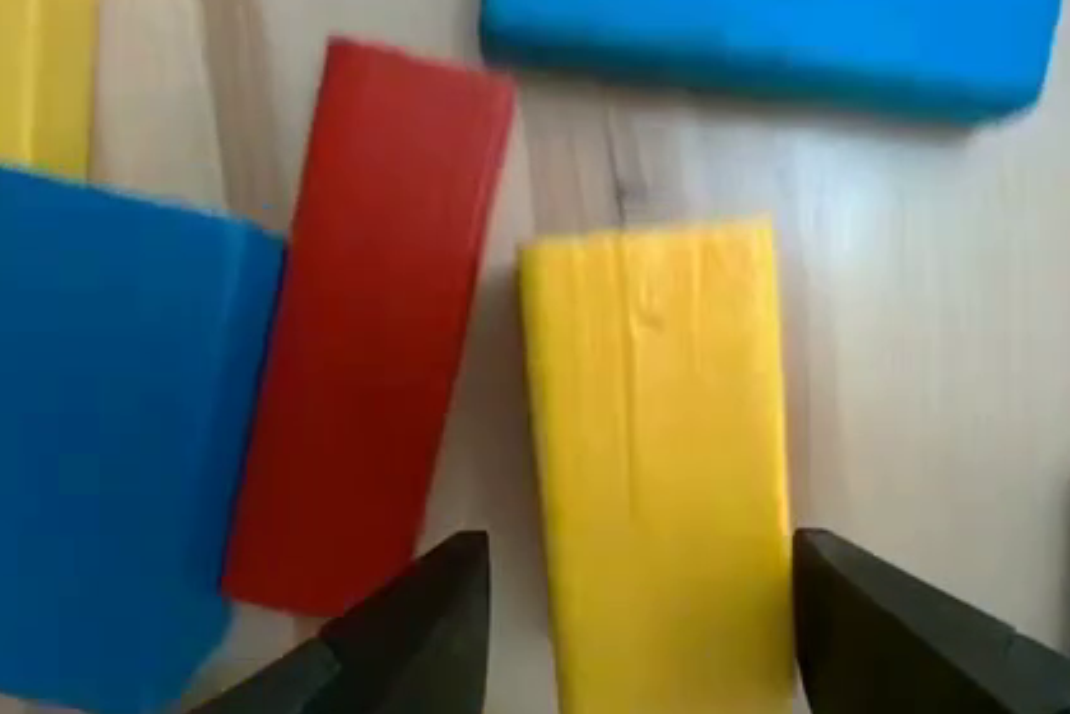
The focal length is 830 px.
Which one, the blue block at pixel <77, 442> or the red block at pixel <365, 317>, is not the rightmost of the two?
The blue block.

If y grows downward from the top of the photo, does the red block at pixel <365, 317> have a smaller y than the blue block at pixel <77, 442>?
Yes.

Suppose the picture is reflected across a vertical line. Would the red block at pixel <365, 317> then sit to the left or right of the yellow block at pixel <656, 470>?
Right.

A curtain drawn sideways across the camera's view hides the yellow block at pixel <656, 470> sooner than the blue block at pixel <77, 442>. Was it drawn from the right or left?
Right.

